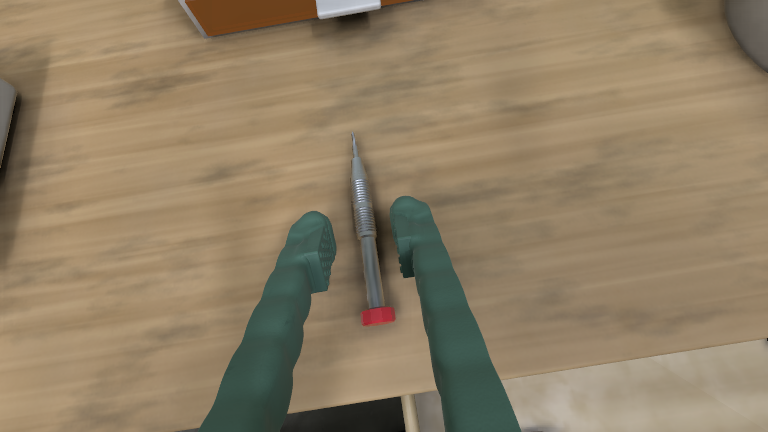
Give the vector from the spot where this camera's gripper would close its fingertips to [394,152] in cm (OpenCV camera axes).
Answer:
(1.7, -4.5, 4.2)

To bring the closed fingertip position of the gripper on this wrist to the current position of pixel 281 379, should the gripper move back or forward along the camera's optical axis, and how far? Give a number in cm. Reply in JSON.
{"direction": "back", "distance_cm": 8.7}

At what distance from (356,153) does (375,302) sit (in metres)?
0.09

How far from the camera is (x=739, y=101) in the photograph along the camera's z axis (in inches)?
8.29

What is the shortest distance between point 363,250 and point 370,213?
21 millimetres

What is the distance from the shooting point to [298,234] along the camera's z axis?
15.7 centimetres

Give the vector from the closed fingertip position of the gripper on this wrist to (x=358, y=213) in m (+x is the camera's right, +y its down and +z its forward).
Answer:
(-0.003, -0.008, 0.021)

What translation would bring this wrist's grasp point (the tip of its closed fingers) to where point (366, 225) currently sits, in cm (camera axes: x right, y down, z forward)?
(0.1, -0.2, 1.7)

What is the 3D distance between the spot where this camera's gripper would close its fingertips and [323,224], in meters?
0.02

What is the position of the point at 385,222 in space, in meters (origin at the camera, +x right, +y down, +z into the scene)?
(0.001, 0.004, 0.202)

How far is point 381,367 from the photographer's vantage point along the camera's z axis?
0.18 m

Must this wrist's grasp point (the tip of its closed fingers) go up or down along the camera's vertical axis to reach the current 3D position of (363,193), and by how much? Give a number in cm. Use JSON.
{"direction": "up", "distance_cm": 1.9}

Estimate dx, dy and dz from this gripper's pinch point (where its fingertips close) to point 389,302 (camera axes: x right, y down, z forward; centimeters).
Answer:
(1.3, 3.8, 1.5)

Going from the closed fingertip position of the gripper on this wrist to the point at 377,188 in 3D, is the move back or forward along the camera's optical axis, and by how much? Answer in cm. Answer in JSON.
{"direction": "forward", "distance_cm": 3.6}

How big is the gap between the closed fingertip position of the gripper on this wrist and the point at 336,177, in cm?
5.3

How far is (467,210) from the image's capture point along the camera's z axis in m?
0.20

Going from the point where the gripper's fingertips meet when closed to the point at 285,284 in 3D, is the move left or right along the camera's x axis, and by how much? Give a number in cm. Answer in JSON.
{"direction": "left", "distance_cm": 2.2}

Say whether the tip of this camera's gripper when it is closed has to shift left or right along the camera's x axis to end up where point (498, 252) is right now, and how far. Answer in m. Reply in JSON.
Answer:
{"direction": "right", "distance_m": 0.071}

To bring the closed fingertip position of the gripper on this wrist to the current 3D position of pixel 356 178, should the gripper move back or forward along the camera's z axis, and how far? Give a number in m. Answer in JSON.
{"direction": "forward", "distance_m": 0.028}
